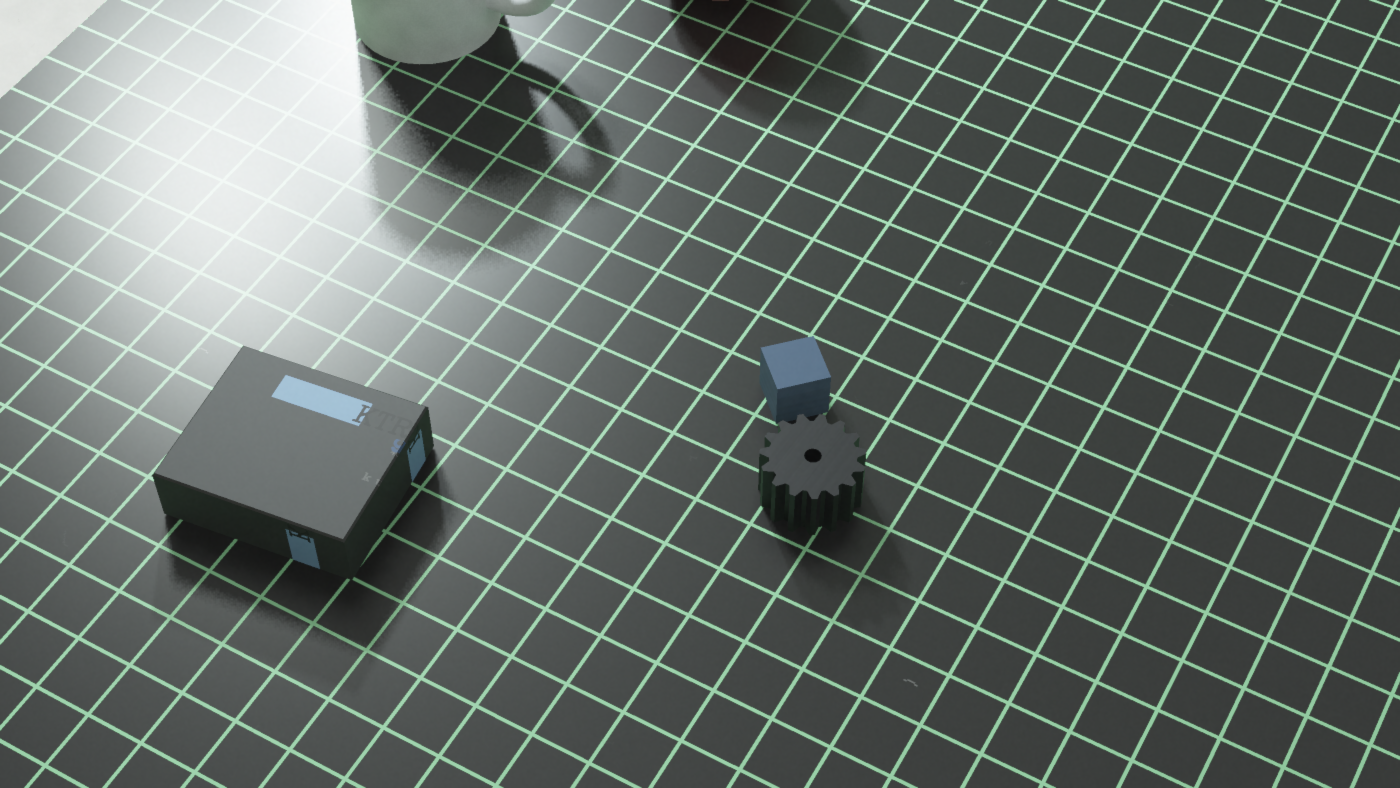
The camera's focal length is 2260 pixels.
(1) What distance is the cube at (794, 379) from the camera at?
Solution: approximately 89.6 cm
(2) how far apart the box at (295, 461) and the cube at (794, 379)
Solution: approximately 19.7 cm
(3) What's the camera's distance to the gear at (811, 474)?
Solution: approximately 86.5 cm
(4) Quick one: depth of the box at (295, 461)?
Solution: approximately 86.5 cm
